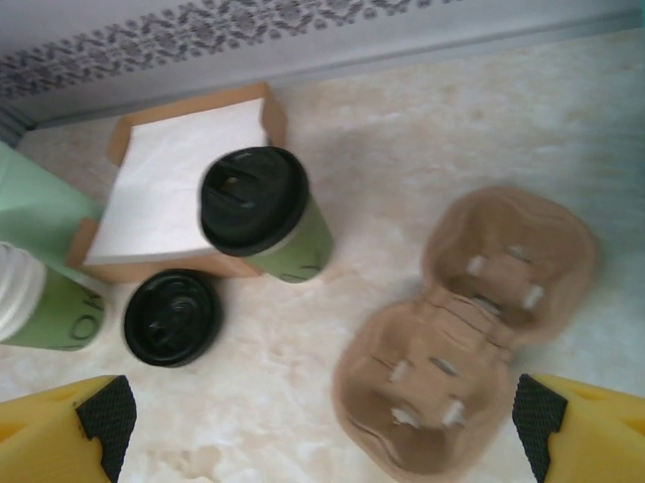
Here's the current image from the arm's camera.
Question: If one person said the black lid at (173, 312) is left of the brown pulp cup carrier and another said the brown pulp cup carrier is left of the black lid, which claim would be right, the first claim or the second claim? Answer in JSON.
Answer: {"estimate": "the first claim"}

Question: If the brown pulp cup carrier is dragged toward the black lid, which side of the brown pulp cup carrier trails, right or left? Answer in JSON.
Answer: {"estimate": "right"}

